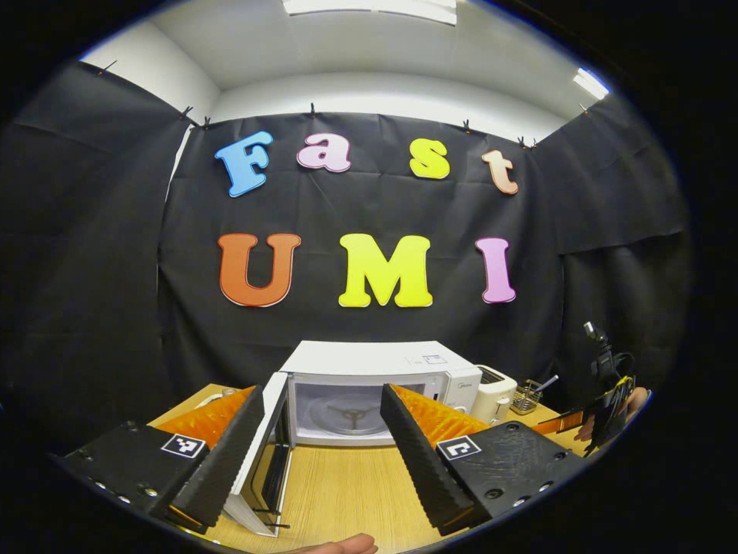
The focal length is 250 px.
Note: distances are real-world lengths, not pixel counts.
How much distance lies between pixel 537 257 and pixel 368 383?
3.035 feet

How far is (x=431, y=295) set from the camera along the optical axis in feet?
2.826

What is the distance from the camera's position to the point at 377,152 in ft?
2.974

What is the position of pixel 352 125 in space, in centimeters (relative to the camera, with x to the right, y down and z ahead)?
(-4.3, -76.4, 90.3)

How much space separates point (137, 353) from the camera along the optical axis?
1.685ft

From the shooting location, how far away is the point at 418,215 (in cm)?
90.5

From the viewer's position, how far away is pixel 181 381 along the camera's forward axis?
0.665m

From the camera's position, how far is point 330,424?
49.0cm

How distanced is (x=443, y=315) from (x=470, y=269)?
22.0 centimetres

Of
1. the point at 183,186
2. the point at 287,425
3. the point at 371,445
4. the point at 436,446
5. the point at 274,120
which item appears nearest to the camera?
the point at 436,446

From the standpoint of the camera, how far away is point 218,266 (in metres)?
0.742

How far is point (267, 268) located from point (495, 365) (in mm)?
961

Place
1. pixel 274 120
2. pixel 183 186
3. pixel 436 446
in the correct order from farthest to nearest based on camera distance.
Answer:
pixel 274 120 > pixel 183 186 > pixel 436 446

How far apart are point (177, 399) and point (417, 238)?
47.64 inches

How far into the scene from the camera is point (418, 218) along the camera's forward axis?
0.904 meters

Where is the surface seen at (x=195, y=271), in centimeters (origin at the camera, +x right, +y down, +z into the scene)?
(-60.6, -2.2, 71.0)

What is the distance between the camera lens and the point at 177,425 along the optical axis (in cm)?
6.4

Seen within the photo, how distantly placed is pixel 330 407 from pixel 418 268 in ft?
1.947

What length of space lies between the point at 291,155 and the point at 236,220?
15.23 inches

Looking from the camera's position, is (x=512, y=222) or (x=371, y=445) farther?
(x=512, y=222)

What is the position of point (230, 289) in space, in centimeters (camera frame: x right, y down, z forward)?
(-47.0, 4.9, 74.0)

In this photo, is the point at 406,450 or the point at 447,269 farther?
the point at 447,269

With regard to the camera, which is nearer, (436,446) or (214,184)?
(436,446)
